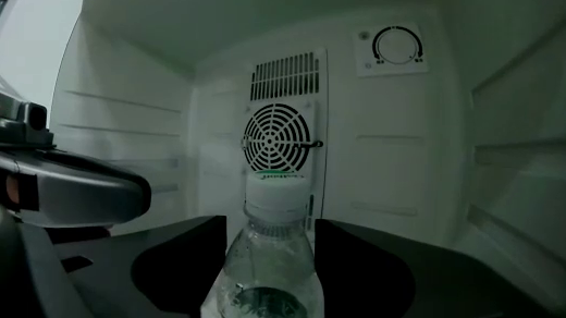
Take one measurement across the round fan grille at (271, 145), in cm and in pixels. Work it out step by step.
Real size ~ 7.4 cm
Opposite edges: (248, 163), (305, 120)
Size in the image = sqrt((305 - 248)**2 + (163 - 120)**2) = 71 px
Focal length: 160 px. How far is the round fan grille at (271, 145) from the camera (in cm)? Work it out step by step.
Distance = focal length * real size / size in the image = 160 * 7.4 / 71 = 16.7 cm
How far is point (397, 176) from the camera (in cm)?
11.0
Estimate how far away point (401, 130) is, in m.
0.11
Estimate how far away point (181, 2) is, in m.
0.13
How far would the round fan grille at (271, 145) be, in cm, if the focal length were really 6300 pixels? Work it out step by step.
Distance = focal length * real size / size in the image = 6300 * 7.4 / 71 = 656.6 cm
